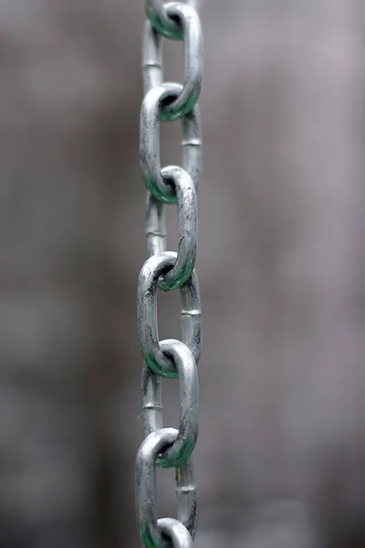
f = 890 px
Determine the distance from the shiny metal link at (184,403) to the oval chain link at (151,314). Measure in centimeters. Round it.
Around 3 centimeters.
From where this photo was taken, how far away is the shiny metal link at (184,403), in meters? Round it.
Around 0.29 meters.
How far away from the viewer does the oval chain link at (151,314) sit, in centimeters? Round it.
Around 29 centimeters.
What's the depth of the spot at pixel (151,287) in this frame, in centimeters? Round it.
Around 30 centimeters.
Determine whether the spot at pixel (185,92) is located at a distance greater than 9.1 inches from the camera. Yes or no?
Yes.
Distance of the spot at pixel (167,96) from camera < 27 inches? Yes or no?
Yes.
